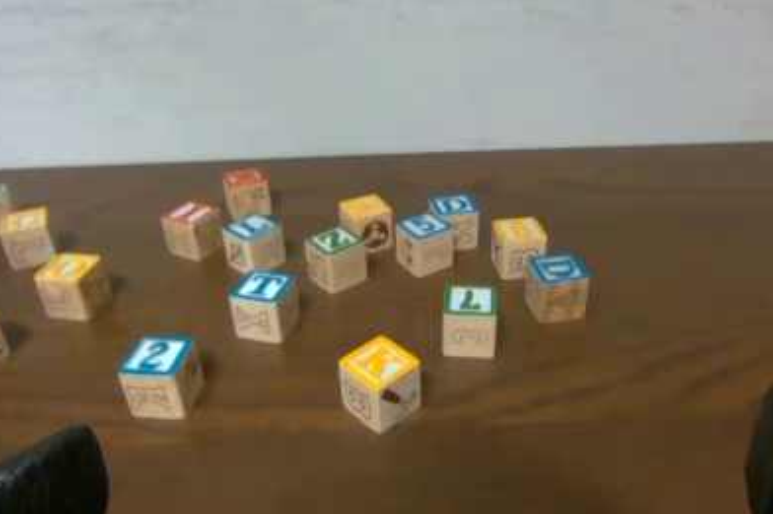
Operator: If this photo were printed across a two-page spread, which page would the plain yellow-faced cube near (517, 243) be on, left or right?
Robot: right
Operator: Suppose each object is pasted where the other one was. Is the plain yellow-faced cube near (517, 243) now to the left or right of the block near (381, 392)?
Robot: left
